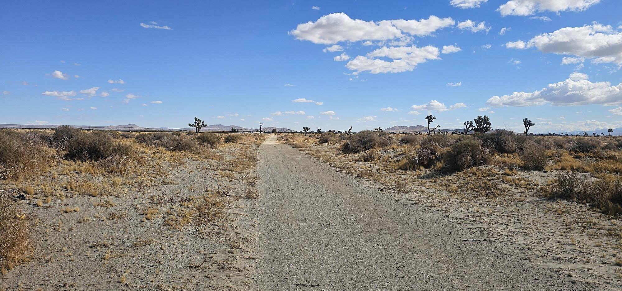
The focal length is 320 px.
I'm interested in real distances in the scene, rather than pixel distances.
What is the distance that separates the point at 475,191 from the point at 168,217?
33.3 feet

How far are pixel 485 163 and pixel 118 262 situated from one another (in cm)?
1580

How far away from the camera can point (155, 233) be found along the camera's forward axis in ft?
23.0

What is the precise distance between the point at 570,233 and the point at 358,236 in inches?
181

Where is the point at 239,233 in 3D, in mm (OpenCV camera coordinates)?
(-1637, 2017, 7430)

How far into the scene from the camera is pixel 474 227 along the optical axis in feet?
25.8

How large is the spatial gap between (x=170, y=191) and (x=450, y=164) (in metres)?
12.9

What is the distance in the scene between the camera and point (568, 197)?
9578mm

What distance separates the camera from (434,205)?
33.7 feet

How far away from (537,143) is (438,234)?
18870 millimetres

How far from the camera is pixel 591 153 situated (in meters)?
18.8

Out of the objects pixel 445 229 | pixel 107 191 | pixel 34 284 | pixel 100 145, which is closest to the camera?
pixel 34 284

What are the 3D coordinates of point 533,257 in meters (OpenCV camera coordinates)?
(4.05, 2.04, 5.88)

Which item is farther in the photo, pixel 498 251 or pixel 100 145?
pixel 100 145

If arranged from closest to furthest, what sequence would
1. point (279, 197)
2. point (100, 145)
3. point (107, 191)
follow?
point (107, 191) → point (279, 197) → point (100, 145)

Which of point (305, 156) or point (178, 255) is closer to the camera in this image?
point (178, 255)

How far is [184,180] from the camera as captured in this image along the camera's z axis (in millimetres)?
13531

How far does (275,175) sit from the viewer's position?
17141mm

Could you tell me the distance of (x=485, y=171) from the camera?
1409 centimetres

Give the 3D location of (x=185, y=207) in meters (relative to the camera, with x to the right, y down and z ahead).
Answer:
(-3.64, 1.78, 9.33)

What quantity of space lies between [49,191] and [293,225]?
6580mm

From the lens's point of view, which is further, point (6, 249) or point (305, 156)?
point (305, 156)

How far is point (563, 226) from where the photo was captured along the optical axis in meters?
7.46
